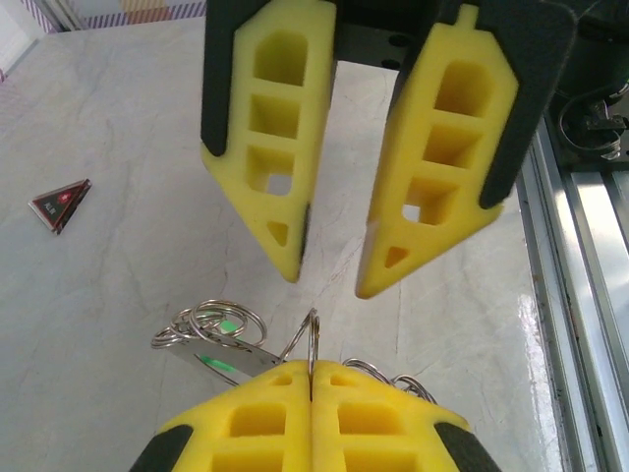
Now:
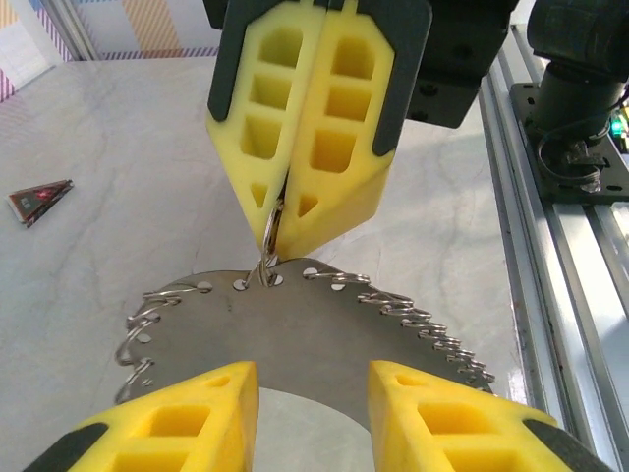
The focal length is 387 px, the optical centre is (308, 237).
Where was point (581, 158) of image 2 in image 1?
[600, 122]
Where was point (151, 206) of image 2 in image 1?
[173, 202]
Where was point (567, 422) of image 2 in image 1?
[583, 393]
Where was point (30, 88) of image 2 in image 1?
[20, 71]
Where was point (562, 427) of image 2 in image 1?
[579, 397]
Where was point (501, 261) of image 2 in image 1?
[521, 238]
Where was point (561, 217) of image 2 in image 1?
[579, 186]
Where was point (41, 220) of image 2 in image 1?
[69, 225]
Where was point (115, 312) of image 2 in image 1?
[161, 315]
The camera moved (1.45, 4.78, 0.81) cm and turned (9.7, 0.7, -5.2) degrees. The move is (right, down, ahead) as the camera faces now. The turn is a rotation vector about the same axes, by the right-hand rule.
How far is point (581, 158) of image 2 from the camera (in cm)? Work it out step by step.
Match in image 1: (600, 122)
Lens distortion: small
Corrected for the turn = (600, 122) rotated by (-9.7, -0.7, 5.2) degrees = (590, 216)
Shift in y = 216 - 158 = 58 px
Pixels from centre = 216 - 237 = -21 px
Depth = (focal length * move down - pixels from centre * move ahead) / shift = (387 * 4.78 - (-21) * 0.81) / 58 = (1849.86 - (-17.01)) / 58 = 1866.87 / 58 = 32.2 cm
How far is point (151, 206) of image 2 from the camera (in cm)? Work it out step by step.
Match in image 1: (173, 202)
Lens distortion: small
Corrected for the turn = (173, 202) rotated by (-9.7, -0.7, 5.2) degrees = (169, 255)
Shift in y = 255 - 206 = 49 px
Pixels from centre = 255 - 237 = 18 px
Depth = (focal length * move down - pixels from centre * move ahead) / shift = (387 * 4.78 - 18 * 0.81) / 49 = (1849.86 - 14.58) / 49 = 1835.28 / 49 = 37.5 cm
